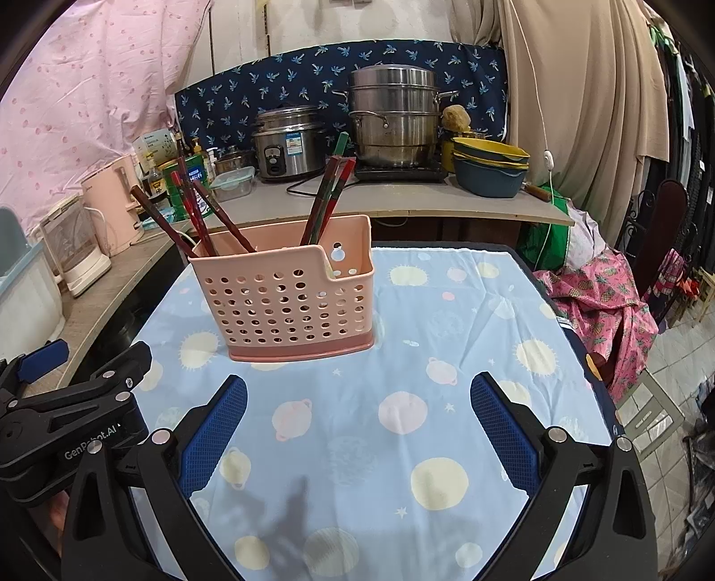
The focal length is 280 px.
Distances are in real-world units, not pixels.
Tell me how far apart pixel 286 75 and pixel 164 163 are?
628 mm

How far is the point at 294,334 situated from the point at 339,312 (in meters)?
0.056

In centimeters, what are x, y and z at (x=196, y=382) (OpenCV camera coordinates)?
(-20.0, 10.1, 28.8)

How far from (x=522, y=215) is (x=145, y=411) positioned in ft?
2.785

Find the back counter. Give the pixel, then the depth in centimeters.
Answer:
(402, 201), 65.0 centimeters

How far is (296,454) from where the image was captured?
0.230 metres

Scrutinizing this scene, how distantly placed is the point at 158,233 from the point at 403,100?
757mm

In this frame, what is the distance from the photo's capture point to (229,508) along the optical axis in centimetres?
18.1

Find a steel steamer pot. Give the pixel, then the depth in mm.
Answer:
(393,121), 646 mm

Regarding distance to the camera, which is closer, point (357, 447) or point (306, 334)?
point (357, 447)

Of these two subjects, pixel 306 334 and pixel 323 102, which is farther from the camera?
pixel 323 102

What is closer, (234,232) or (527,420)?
(527,420)

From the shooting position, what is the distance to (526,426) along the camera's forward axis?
0.070m

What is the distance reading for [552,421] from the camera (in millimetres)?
226

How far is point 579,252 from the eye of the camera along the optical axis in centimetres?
67.5

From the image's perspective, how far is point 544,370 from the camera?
279 mm

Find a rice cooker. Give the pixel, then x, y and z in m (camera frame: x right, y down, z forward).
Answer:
(291, 143), at (-0.217, -0.499, 0.764)

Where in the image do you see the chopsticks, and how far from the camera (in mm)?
(197, 210), 241 mm

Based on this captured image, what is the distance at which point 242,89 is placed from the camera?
831 mm

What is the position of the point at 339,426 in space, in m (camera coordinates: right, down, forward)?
(-0.020, 0.124, 0.253)

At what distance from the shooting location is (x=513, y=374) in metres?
0.281
